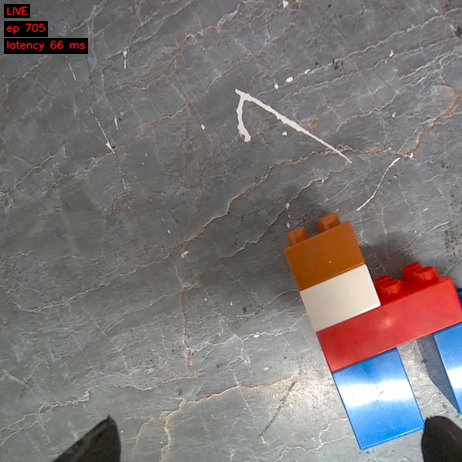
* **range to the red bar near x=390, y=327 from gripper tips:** 7.1 cm
